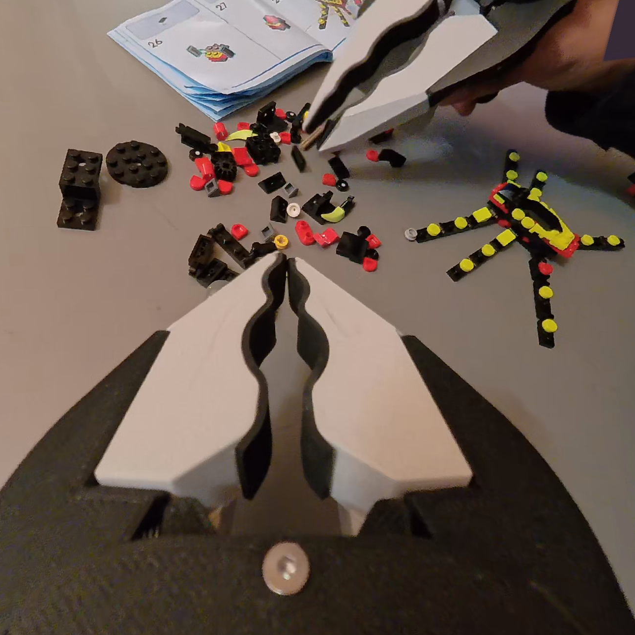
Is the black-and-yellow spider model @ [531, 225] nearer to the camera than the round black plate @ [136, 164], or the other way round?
round black plate
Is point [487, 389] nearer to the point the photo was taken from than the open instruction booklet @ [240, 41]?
Yes
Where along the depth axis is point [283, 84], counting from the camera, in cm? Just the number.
28.3
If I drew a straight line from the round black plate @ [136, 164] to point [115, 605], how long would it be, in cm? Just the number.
21.3
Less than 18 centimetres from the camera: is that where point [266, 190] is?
No
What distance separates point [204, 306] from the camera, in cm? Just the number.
10.4
